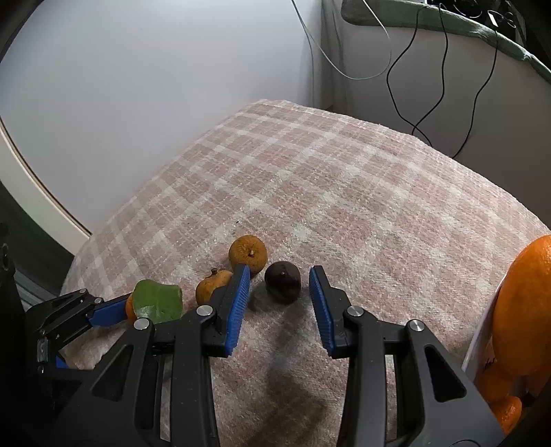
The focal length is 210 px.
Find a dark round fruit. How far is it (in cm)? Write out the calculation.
Location: (282, 276)
Edges: (265, 282), (300, 282)
Span in pixels = 300 - 265 = 35 px
True span ≈ 2.0 cm
Depth = focal length · true span / span in pixels = 210 · 2.0 / 35 = 12.0 cm
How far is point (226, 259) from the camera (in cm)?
14.6
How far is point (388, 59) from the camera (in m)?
0.31
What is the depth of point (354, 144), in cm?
19.9
